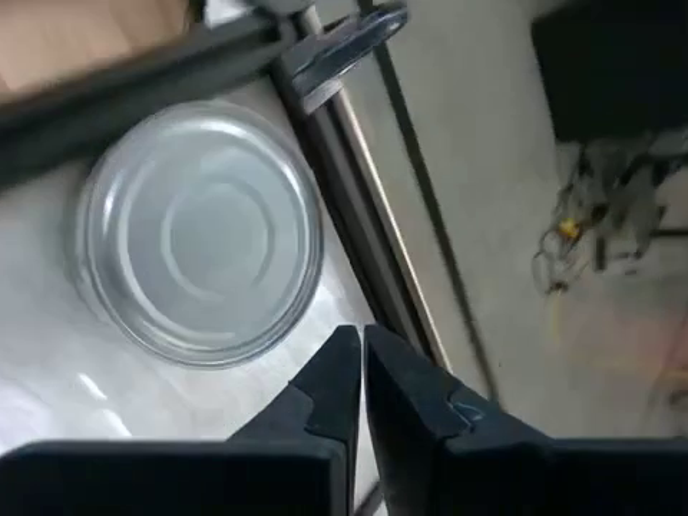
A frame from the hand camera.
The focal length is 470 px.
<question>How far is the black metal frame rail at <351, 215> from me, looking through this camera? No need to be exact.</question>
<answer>Around 22 cm</answer>
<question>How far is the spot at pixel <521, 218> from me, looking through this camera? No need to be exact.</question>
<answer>Around 209 cm</answer>
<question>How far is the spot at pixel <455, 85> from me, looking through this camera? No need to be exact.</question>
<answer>Around 174 cm</answer>
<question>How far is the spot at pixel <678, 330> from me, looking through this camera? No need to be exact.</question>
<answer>Around 377 cm</answer>
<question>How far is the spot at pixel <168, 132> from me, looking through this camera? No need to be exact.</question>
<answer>Around 16 cm</answer>
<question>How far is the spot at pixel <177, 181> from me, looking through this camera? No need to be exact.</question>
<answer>Around 16 cm</answer>
